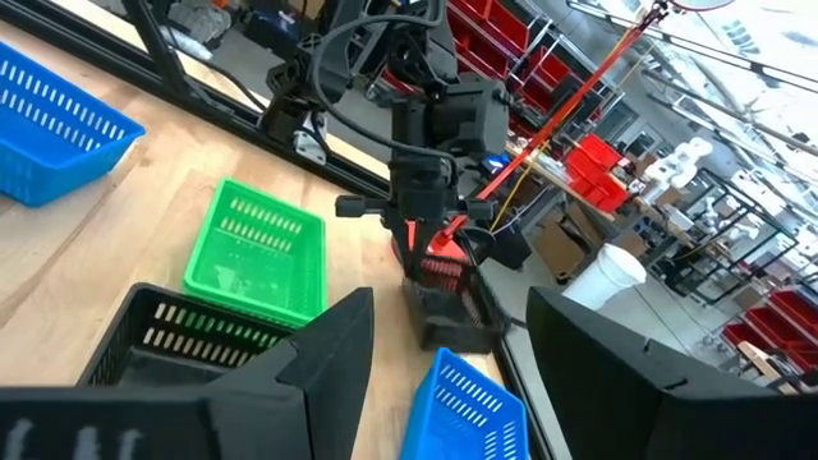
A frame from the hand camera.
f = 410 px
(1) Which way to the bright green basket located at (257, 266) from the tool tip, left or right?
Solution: Left
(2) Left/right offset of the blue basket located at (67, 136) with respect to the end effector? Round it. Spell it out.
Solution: Left: thirteen inches
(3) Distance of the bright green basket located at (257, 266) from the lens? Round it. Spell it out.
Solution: Seventeen inches
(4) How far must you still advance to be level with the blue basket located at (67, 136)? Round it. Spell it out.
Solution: Twelve inches
